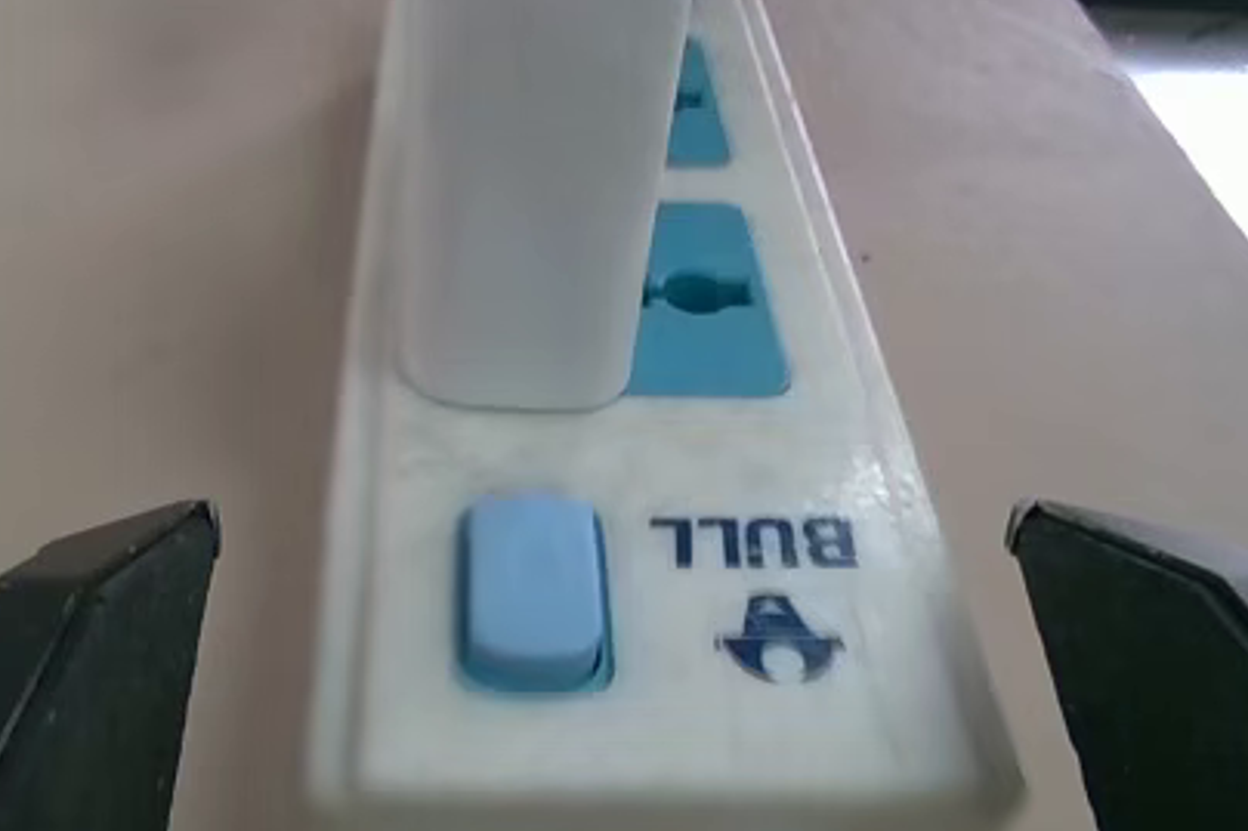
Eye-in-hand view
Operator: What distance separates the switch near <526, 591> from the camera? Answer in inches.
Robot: 4.0 in.
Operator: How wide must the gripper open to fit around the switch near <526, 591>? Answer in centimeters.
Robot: 1.2 cm.
